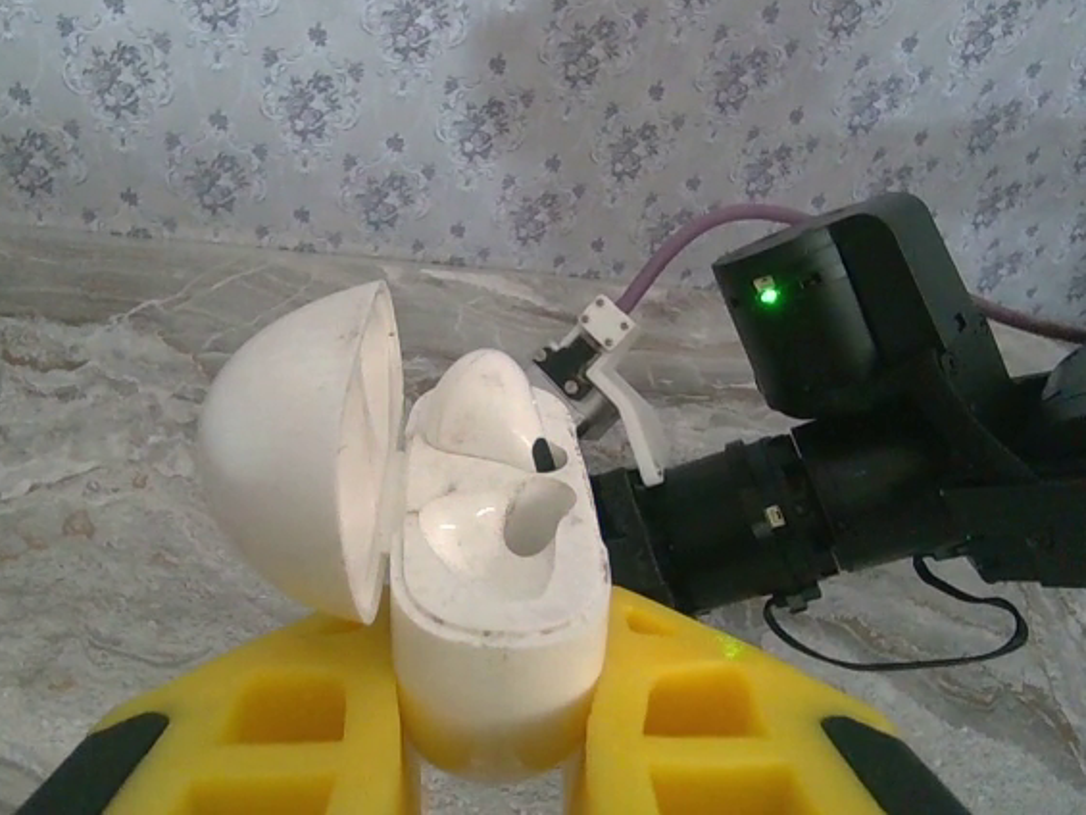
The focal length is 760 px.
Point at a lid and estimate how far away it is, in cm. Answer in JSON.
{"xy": [302, 412], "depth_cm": 6.6}
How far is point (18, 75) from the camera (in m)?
0.453
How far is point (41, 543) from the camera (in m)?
0.334
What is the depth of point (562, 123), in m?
0.532
